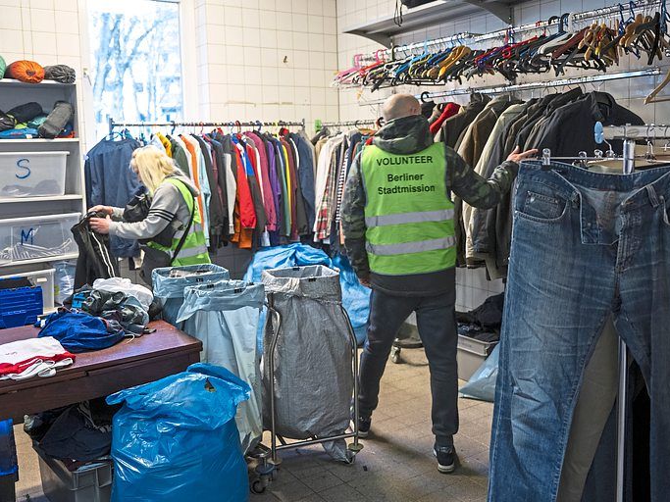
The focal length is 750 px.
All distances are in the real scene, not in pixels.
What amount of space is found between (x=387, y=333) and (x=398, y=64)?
2.10m

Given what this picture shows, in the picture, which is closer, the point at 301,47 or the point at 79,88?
the point at 79,88

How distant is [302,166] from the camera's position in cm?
558

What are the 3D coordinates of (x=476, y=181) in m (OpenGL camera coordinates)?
(0.63, 0.31, -3.30)

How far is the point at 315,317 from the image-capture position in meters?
3.14

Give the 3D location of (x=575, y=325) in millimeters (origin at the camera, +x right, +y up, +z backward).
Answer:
(620, -191, -1916)

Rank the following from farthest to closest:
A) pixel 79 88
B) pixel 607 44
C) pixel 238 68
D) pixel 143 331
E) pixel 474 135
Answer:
pixel 238 68 → pixel 79 88 → pixel 474 135 → pixel 607 44 → pixel 143 331

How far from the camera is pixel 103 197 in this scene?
506 cm

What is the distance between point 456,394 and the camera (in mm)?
3308

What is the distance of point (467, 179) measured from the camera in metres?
3.30

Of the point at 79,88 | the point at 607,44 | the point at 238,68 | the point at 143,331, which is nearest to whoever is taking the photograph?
the point at 143,331

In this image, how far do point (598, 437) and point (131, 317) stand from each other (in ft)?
5.79

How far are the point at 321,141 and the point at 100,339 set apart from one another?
3.32 metres

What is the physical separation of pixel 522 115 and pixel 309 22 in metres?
2.93

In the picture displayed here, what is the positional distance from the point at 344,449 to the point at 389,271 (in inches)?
32.4

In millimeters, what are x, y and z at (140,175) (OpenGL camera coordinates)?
(-1048, 405, -4037)

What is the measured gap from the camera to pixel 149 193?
4.04 m

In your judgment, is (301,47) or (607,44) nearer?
(607,44)

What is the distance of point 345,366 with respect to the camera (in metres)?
3.21

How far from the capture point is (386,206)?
329 centimetres

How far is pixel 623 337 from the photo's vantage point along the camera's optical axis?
1859 mm

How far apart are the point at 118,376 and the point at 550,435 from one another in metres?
1.46

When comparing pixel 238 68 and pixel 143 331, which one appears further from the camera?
pixel 238 68
